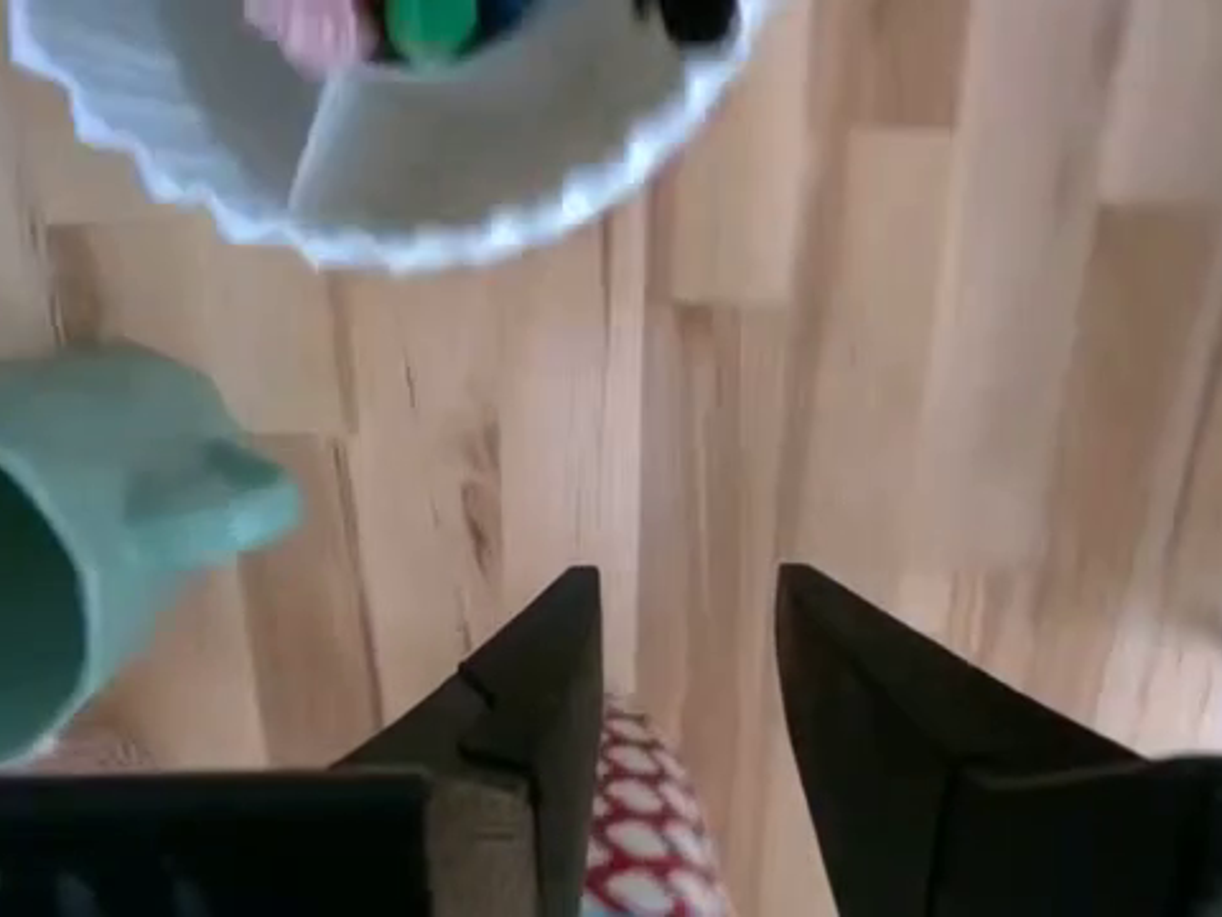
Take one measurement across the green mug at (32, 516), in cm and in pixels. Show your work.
Real size ≈ 8.5 cm
Edge pixels: (14, 361), (57, 726)
Apparent size = √((57 - 14)² + (726 - 361)²) = 368 px
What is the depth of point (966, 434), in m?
0.262
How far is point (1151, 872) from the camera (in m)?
0.042
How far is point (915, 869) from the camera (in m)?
0.067
